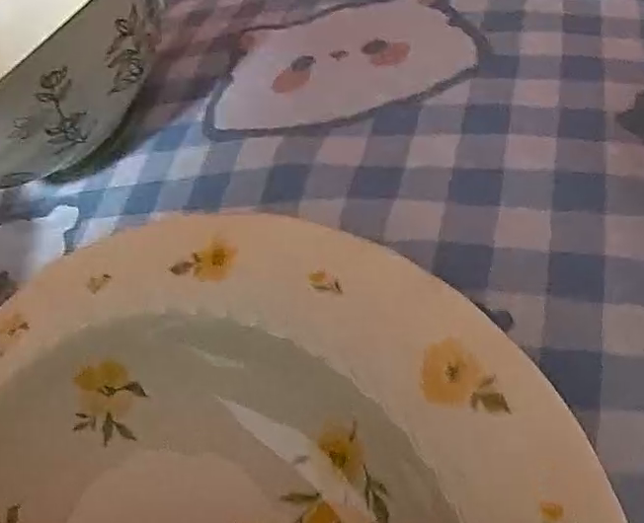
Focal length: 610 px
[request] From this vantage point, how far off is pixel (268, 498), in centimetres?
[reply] 12
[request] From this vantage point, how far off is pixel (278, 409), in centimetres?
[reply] 13
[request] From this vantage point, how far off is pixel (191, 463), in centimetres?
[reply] 14
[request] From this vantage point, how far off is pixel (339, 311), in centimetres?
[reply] 12
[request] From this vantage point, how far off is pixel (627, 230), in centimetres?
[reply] 15
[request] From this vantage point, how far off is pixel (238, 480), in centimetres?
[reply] 13
